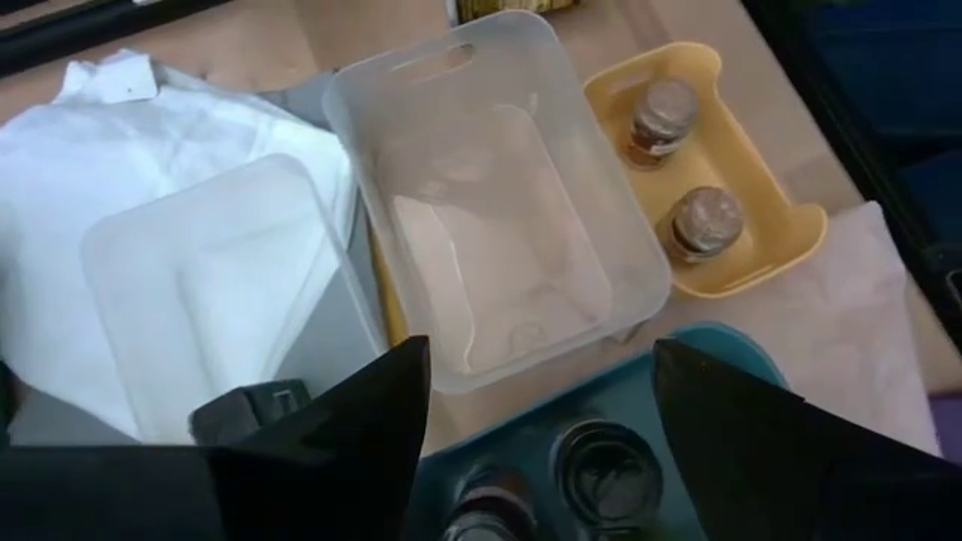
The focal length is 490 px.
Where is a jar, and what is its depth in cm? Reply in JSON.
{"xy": [666, 107], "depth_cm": 29.0}
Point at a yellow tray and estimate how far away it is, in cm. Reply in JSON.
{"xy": [716, 160], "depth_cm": 33.9}
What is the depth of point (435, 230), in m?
0.340
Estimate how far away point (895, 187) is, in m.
0.337
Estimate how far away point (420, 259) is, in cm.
33.5
